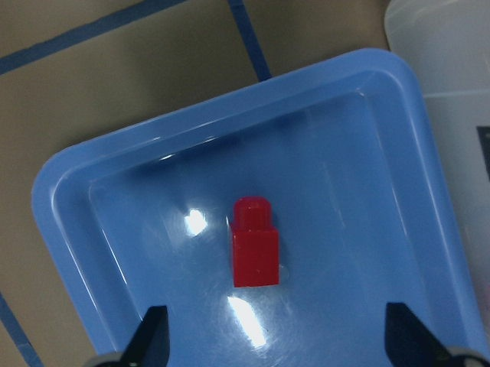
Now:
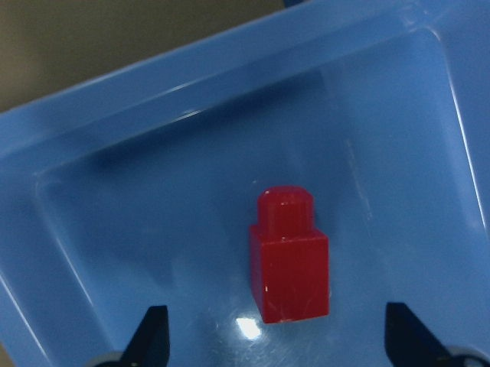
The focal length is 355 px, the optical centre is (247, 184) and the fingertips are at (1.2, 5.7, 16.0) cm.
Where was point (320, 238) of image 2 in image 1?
[273, 232]
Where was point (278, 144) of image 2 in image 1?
[250, 167]
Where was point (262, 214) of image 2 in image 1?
[236, 214]
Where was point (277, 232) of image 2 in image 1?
[245, 227]
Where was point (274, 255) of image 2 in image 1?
[242, 242]
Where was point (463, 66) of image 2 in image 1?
[383, 117]
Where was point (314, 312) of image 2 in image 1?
[268, 281]
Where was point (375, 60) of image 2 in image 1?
[320, 112]
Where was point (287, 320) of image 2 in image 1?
[250, 286]
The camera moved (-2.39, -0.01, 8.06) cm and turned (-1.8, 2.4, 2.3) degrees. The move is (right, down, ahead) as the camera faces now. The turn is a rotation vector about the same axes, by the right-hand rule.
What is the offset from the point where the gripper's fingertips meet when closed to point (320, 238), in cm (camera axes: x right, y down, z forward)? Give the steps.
Same point in image 1: (273, 232)
Lens distortion: small
With the camera's turn undone = (273, 232) rotated by (1.8, -2.4, -2.3) degrees = (260, 220)
Parallax in x = 260 - 320 = -60 px
Pixels from centre = 260 - 247 = 13 px
Depth = (focal length × move right - pixels from centre × move ahead) / parallax = (355 × (-2.39) - 13 × 8.06) / (-60) = (-848.45 - 104.78) / (-60) = -953.23 / (-60) = 15.9 cm
Right of the camera = (x - centre x) × depth / focal length = (320 - 247) × 15.9 / 355 = 3.3 cm
Down from the camera = (y - centre y) × depth / focal length = (238 - 184) × 15.9 / 355 = 2.4 cm
Offset = (right, down, depth) - fingertips = (3.3, 2.4, 15.9) - (1.2, 5.7, 16.0) = (2.1, -3.3, -0.1) cm
Between the fingers? no
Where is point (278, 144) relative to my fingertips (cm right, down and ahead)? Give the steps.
Same point in image 1: (250, 167)
Lens distortion: small
With the camera's turn undone = (250, 167) rotated by (1.8, -2.4, -2.3) degrees = (234, 156)
Parallax in x = 234 - 278 = -44 px
Pixels from centre = 234 - 247 = -13 px
Depth = (focal length × move right - pixels from centre × move ahead) / parallax = (355 × (-2.39) - (-13) × 8.06) / (-44) = (-848.45 - (-104.78)) / (-44) = -743.67 / (-44) = 16.9 cm
Right of the camera = (x - centre x) × depth / focal length = (278 - 247) × 16.9 / 355 = 1.5 cm
Down from the camera = (y - centre y) × depth / focal length = (144 - 184) × 16.9 / 355 = -1.9 cm
Offset = (right, down, depth) - fingertips = (1.5, -1.9, 16.9) - (1.2, 5.7, 16.0) = (0.3, -7.6, 0.9) cm
Between the fingers? no
